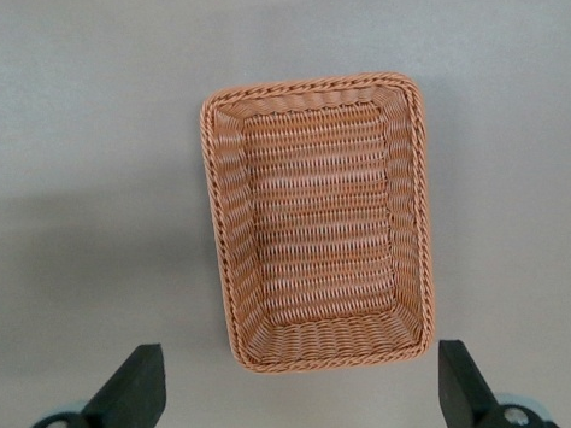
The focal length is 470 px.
Please report the distance between the fingertips and the basket near (306,86).
Approx. 15.0 inches.
